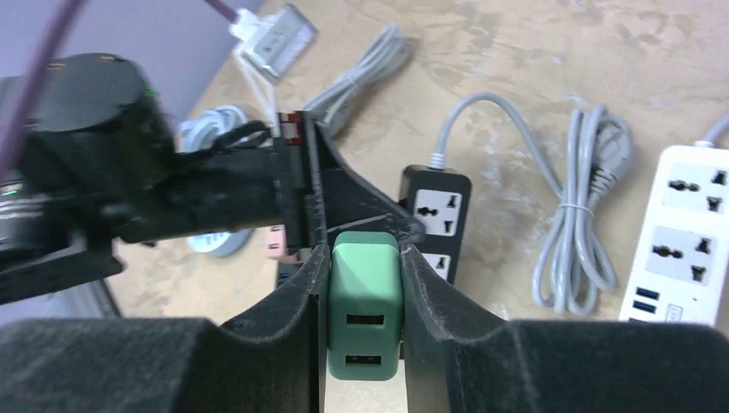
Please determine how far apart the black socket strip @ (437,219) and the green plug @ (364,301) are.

6.8 in

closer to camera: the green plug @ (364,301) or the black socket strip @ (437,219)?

The green plug

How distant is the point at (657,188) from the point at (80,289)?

33.3 in

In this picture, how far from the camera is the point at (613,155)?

11.4 in

